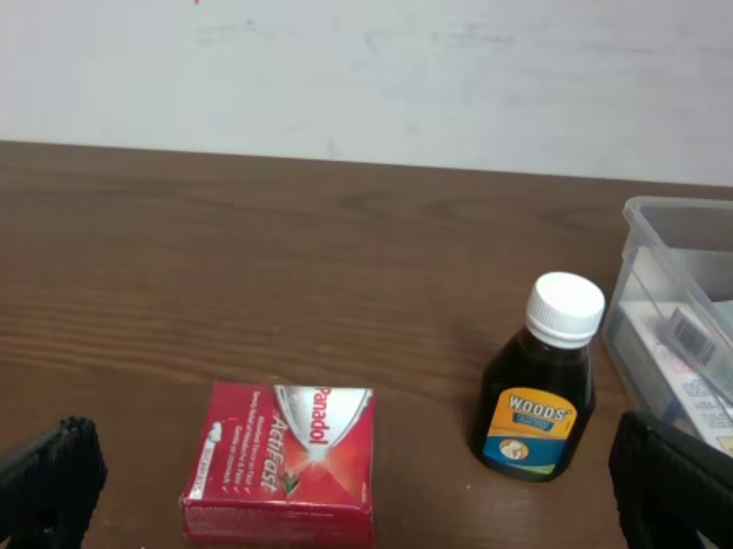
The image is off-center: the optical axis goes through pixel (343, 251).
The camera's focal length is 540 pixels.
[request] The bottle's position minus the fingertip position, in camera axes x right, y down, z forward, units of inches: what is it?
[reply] (3.5, 1.1, 5.9)
